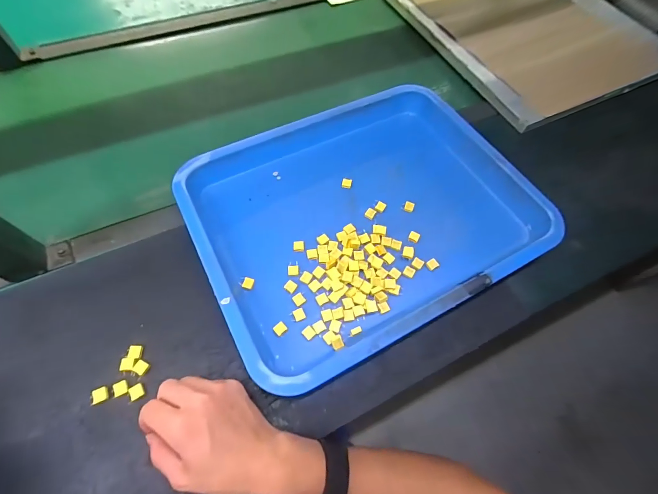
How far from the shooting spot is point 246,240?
0.433m

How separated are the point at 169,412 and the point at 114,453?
98mm

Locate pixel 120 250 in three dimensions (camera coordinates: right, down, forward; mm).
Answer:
(-273, 5, 431)

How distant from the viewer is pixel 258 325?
387mm

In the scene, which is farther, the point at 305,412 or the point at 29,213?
the point at 29,213

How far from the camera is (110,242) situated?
1.432ft

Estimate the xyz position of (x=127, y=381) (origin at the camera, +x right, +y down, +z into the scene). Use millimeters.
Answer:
(-216, 144, 353)

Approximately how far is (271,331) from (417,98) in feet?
1.368

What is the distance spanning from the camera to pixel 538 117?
0.538 metres

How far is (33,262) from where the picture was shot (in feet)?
1.291

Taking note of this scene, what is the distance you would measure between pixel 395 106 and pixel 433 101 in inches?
2.29

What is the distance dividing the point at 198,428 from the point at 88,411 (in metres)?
0.151

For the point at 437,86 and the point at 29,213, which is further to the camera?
the point at 437,86

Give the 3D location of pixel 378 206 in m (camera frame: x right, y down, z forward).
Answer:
(0.068, -0.056, 0.459)

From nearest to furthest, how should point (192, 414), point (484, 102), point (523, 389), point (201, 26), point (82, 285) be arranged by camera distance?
point (192, 414), point (82, 285), point (484, 102), point (201, 26), point (523, 389)

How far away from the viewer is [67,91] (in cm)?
54.5

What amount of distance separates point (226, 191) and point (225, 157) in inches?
1.89

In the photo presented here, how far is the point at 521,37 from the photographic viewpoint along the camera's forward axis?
0.619 metres

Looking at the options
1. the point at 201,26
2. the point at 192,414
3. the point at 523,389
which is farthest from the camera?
the point at 523,389

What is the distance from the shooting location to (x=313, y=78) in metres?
0.633

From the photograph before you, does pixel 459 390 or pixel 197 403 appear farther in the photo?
pixel 459 390

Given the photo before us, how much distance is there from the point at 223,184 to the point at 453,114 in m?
0.365

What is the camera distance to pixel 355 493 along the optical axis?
33.2 centimetres
